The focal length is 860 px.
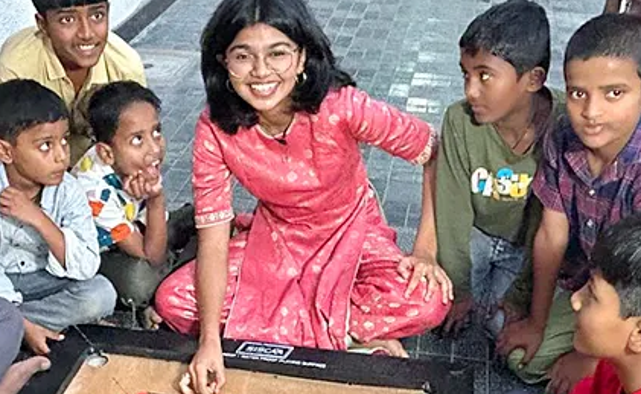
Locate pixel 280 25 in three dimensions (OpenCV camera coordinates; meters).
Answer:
(-0.10, -0.44, 2.21)

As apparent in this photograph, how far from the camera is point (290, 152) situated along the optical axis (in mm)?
2524

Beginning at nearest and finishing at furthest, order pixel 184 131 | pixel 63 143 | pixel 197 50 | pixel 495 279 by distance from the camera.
pixel 63 143 → pixel 495 279 → pixel 184 131 → pixel 197 50

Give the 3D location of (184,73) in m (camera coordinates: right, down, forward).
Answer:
(-0.82, -0.74, 5.18)

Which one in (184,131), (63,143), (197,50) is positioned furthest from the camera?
(197,50)

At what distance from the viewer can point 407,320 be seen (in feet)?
8.67

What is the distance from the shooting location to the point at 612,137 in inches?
94.6

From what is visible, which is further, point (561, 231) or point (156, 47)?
point (156, 47)

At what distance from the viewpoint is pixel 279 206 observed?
8.71 ft

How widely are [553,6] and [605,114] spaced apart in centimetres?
441

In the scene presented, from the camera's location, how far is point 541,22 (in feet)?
8.47

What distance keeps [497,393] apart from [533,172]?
684 mm

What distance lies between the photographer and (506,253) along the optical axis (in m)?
2.96

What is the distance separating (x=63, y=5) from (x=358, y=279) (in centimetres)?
130

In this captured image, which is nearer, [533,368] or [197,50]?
[533,368]

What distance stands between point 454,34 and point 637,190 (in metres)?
3.67

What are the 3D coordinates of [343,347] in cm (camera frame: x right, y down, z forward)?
(7, 46, 261)

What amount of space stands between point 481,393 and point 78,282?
51.2 inches

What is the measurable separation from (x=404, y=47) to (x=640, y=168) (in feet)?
11.0

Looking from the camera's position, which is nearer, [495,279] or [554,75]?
[495,279]

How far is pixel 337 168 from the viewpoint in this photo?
257cm

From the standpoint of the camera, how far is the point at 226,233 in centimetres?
248

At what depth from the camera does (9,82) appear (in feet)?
8.08
